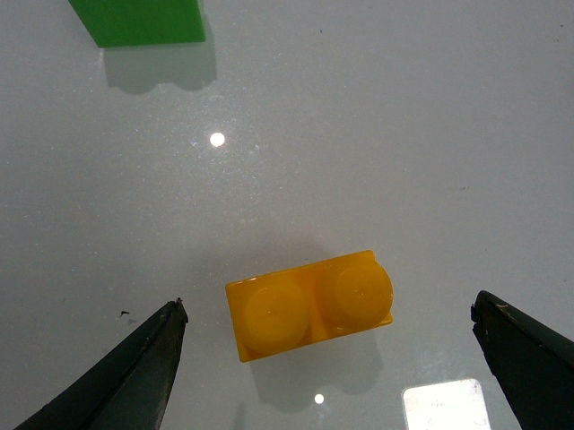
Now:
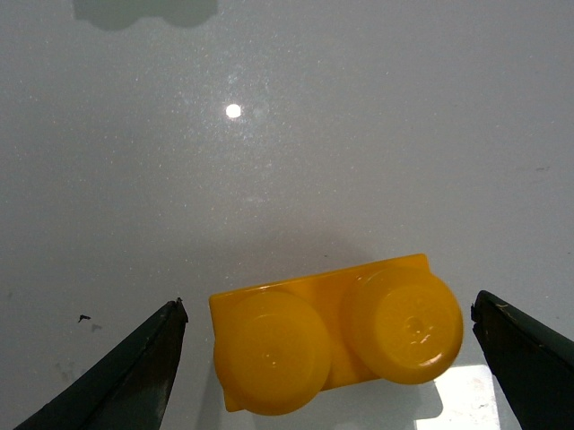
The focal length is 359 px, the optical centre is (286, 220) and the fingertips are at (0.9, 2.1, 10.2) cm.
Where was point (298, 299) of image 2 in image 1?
[287, 281]
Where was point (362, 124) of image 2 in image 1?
[330, 160]
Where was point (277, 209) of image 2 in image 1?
[268, 225]
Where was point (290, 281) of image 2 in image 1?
[280, 272]
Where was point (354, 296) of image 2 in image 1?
[324, 278]
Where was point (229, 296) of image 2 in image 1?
[239, 284]
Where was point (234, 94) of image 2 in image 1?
[231, 140]
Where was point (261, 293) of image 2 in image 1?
[262, 277]
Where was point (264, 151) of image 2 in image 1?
[256, 182]
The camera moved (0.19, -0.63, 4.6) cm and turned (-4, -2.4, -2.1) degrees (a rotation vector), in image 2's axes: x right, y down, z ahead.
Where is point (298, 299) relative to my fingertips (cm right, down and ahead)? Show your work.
Same point in image 1: (287, 281)
Lens distortion: small
Without the rotation = (287, 281) rotated by (4, 2.4, 2.1) degrees = (300, 256)
Disparity in y = 256 - 299 = -43 px
Pixels from centre = 256 - 220 = 36 px
Depth = (focal length * move down - pixels from centre * move ahead) / disparity = (359 * (-0.63) - 36 * 4.6) / (-43) = (-226.17 - 165.6) / (-43) = -391.77 / (-43) = 9.1 cm
Right of the camera = (x - centre x) * depth / focal length = (298 - 286) * 9.1 / 359 = 0.3 cm
Down from the camera = (y - centre y) * depth / focal length = (299 - 220) * 9.1 / 359 = 2.0 cm
Offset = (right, down, depth) - fingertips = (0.3, 2.0, 9.1) - (0.9, 2.1, 10.2) = (-0.6, -0.1, -1.1) cm
Would the fingertips close on that exact spot? yes
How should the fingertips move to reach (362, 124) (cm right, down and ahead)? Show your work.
Same point in image 1: (330, 160)
Lens distortion: small, but the point shifts too little to triangulate reliably
Estimated depth ~ 15.1 cm
Right of the camera = (x - centre x) * depth / focal length = (362 - 286) * 15.1 / 359 = 3.2 cm
Down from the camera = (y - centre y) * depth / focal length = (124 - 220) * 15.1 / 359 = -4.0 cm
Offset = (right, down, depth) - fingertips = (3.2, -4.0, 15.1) - (0.9, 2.1, 10.2) = (2.3, -6.1, 4.9) cm
Would the fingertips close on that exact spot? no
